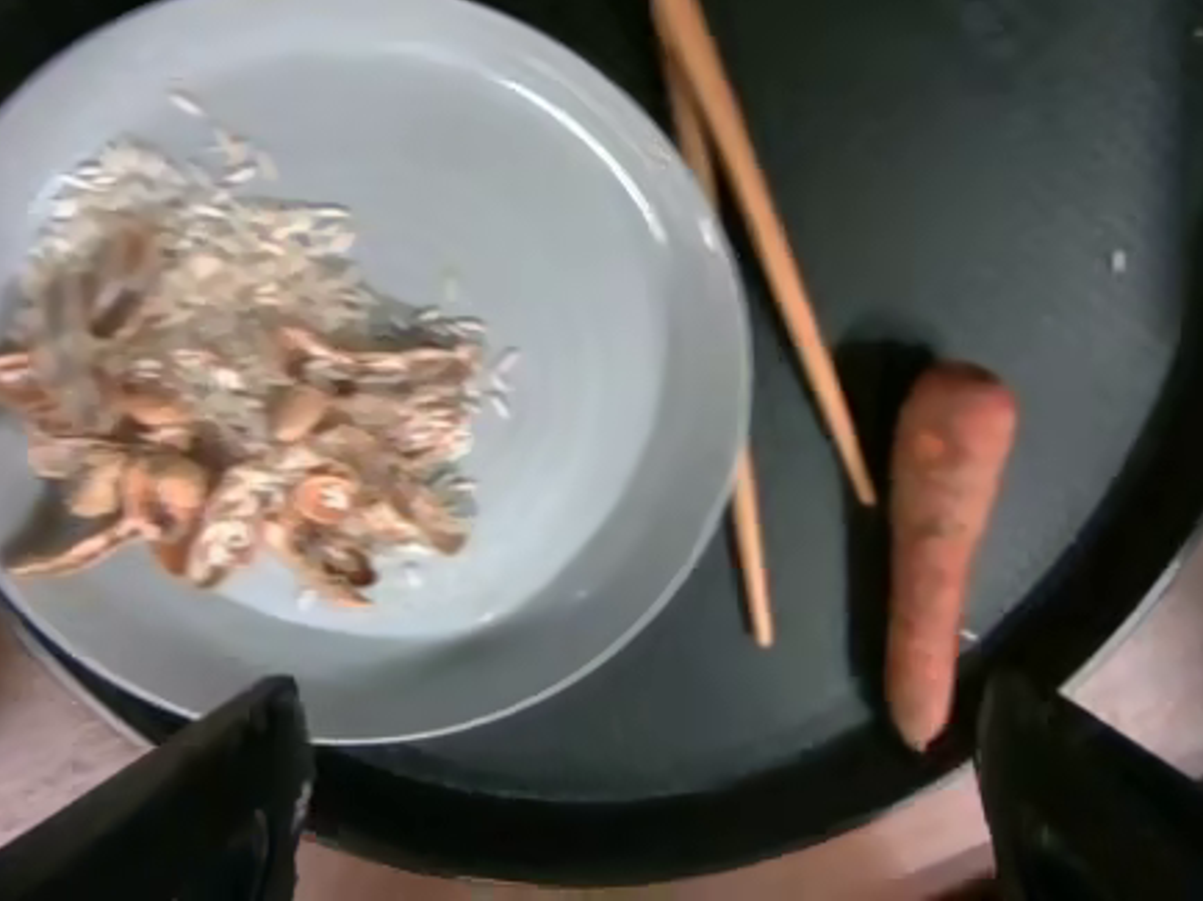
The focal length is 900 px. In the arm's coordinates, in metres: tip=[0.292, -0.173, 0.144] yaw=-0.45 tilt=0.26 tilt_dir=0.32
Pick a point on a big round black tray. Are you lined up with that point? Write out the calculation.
Big round black tray: at (1026, 70)
Spot straight below the gripper: (541, 380)
Gap right in the image ≈ 0.132 m
Gap up in the image ≈ 0.080 m
Image right, in the arm's axes = (cos(yaw), sin(yaw)) = (cos(-0.45), sin(-0.45)) = (0.900, -0.435)
Image up, in the arm's axes = (-sin(yaw), cos(yaw)) = (0.435, 0.900)
Move = gap right · image right + gap up · image up = 0.132 · (0.900, -0.435) + 0.080 · (0.435, 0.900) = (0.154, 0.015) m
Target = tip + move = (0.292, -0.173) + (0.154, 0.015) = (0.446, -0.158) m
Length of the move = √(0.154² + 0.015²) = 0.155 m
Lined up (within 0.02 m)? 0.155 ≥ 0.02, so no
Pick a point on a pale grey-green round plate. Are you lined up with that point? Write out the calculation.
Pale grey-green round plate: at (436, 123)
Spot straight below the gripper: (541, 380)
Gap right in the image ≈ -0.023 m
Gap up in the image ≈ 0.064 m
Image right, in the arm's axes = (cos(yaw), sin(yaw)) = (cos(-0.45), sin(-0.45)) = (0.900, -0.435)
Image up, in the arm's axes = (-sin(yaw), cos(yaw)) = (0.435, 0.900)
Move = gap right · image right + gap up · image up = -0.023 · (0.900, -0.435) + 0.064 · (0.435, 0.900) = (0.007, 0.068) m
Target = tip + move = (0.292, -0.173) + (0.007, 0.068) = (0.299, -0.105) m
Length of the move = √(0.007² + 0.068²) = 0.068 m
Lined up (within 0.02 m)? 0.068 ≥ 0.02, so no
